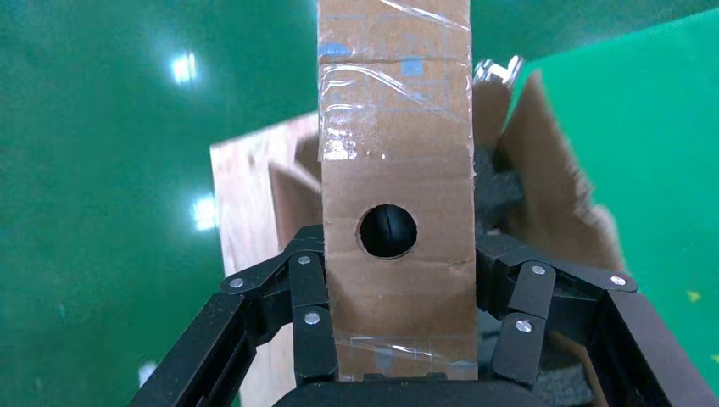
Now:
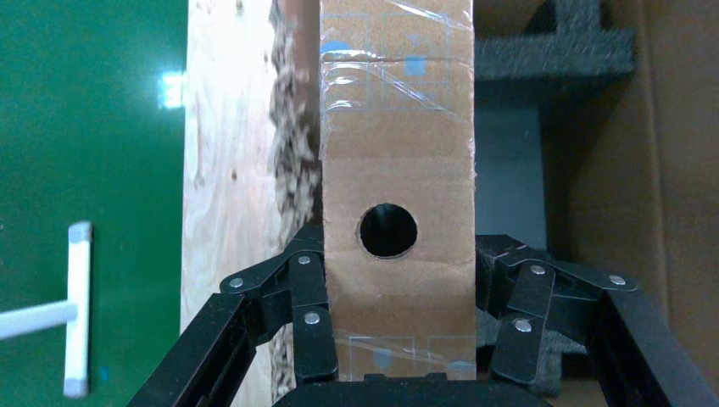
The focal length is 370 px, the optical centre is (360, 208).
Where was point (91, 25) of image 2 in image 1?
[149, 240]
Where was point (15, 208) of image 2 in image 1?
[109, 383]
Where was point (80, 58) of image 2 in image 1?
[144, 264]
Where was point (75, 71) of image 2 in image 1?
[141, 273]
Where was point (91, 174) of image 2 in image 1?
[161, 345]
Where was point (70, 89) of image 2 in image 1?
[139, 286]
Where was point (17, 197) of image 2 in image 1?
[109, 375]
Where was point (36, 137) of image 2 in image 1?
[119, 326]
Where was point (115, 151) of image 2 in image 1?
[176, 325]
